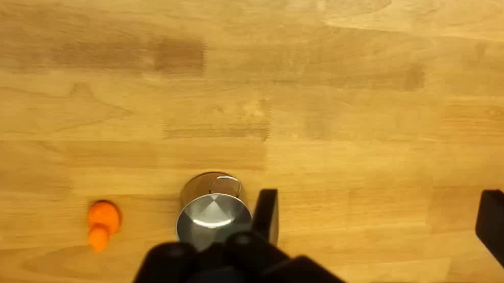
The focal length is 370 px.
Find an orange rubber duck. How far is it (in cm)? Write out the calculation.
Position in the image: (103, 219)
Edge pixels: (104, 200), (104, 249)
Apparent span = 249 - 200 = 49 px
Real span ≈ 6.4 cm
Depth = focal length · real span / apparent span = 370 · 6.4 / 49 = 48.3 cm
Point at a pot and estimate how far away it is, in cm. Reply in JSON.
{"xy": [212, 213], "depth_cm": 51.7}
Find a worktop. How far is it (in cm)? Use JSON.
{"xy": [346, 146], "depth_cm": 53.6}
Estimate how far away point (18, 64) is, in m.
0.402
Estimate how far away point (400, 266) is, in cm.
66.6
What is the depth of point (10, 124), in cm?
42.6
